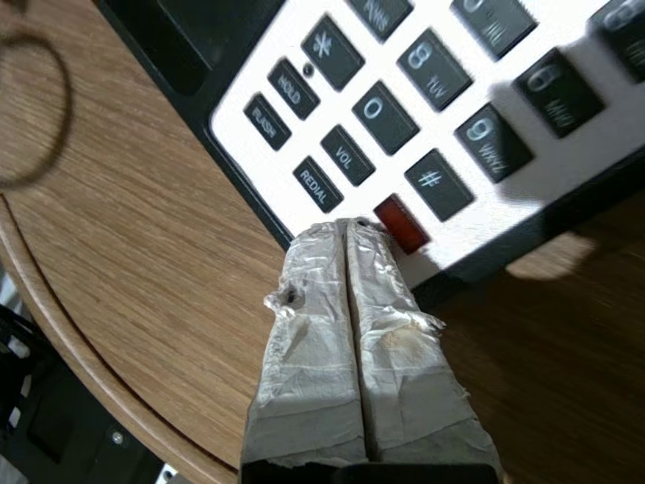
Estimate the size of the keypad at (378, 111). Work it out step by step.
Physical size ≈ 1.5 cm
Endpoints: (365, 94), (404, 143)
Size in pixels = √((404 - 365)² + (143 - 94)²) = 63 px
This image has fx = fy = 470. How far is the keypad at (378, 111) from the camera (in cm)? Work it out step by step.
Depth = focal length × physical size / size in pixels = 470 × 1.5 / 63 = 11.2 cm
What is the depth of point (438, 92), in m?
0.104
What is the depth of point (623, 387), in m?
0.135
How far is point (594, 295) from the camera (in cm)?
13.1
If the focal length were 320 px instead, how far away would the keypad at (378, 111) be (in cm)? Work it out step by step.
Depth = focal length × physical size / size in pixels = 320 × 1.5 / 63 = 7.6 cm
